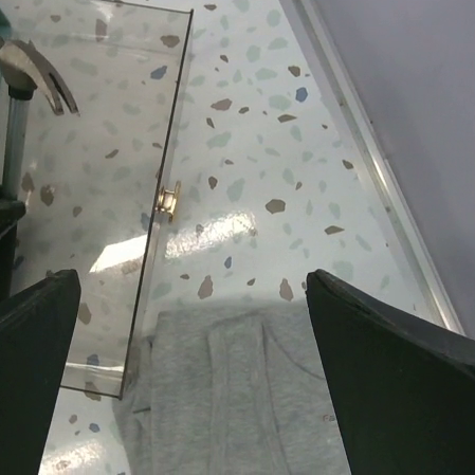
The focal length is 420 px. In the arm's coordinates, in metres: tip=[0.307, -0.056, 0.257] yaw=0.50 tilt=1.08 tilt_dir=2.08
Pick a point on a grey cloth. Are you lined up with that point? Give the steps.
Grey cloth: pixel (226, 396)
Where the gripper would land if lowered straight down: (201, 299)
Gap right in the image ≈ 0.022 m
Gap up in the image ≈ -0.081 m
Image right, in the arm's axes = (cos(yaw), sin(yaw)) = (cos(0.50), sin(0.50)) = (0.878, 0.479)
Image up, in the arm's axes = (-sin(yaw), cos(yaw)) = (-0.479, 0.878)
Move = gap right × image right + gap up × image up = 0.022 × (0.878, 0.479) + (-0.081) × (-0.479, 0.878) = (0.058, -0.061) m
New position = tip + move = (0.307, -0.056) + (0.058, -0.061) = (0.365, -0.117) m
Distance to move = √(0.058² + (-0.061)²) = 0.084 m
Lined up (within 0.02 m)? 0.084 ≥ 0.02, so no
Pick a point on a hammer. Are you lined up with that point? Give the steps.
Hammer: pixel (28, 72)
Where the gripper would land if lowered straight down: (201, 299)
Gap right in the image ≈ -0.097 m
Gap up in the image ≈ 0.123 m
Image right, in the arm's axes = (cos(yaw), sin(yaw)) = (cos(0.50), sin(0.50)) = (0.878, 0.479)
Image up, in the arm's axes = (-sin(yaw), cos(yaw)) = (-0.479, 0.878)
Move = gap right × image right + gap up × image up = -0.097 × (0.878, 0.479) + 0.123 × (-0.479, 0.878) = (-0.144, 0.062) m
New position = tip + move = (0.307, -0.056) + (-0.144, 0.062) = (0.163, 0.006) m
Distance to move = √((-0.144)² + 0.062²) = 0.157 m
Lined up (within 0.02 m)? 0.157 ≥ 0.02, so no
